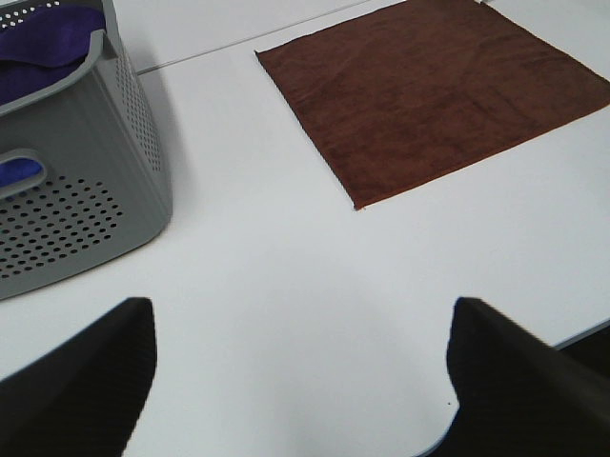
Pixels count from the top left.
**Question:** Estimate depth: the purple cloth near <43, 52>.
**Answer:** around 50.6cm

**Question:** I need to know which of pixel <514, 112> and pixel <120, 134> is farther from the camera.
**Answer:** pixel <514, 112>

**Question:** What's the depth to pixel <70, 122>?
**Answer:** around 34.3cm

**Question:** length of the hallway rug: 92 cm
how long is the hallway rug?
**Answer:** the hallway rug is 92 cm long.

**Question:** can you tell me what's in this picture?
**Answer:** a brown cloth lies flat on a white surface near a grey basket with purple and blue fabric in it, and two dark gripper tips show at the bottom.

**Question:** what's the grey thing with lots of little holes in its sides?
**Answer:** a plastic laundry basket

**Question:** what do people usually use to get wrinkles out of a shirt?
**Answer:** an iron

